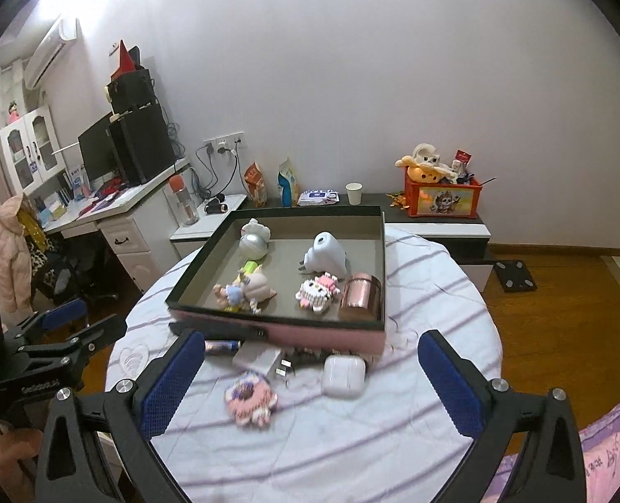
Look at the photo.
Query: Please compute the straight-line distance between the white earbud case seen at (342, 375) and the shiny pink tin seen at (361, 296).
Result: around 90mm
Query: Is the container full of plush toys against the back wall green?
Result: No, it is red.
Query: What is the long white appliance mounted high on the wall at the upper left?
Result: An air conditioner
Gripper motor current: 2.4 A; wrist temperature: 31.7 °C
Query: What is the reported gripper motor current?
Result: 2.4 A
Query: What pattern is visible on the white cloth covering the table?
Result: Purplish stripes
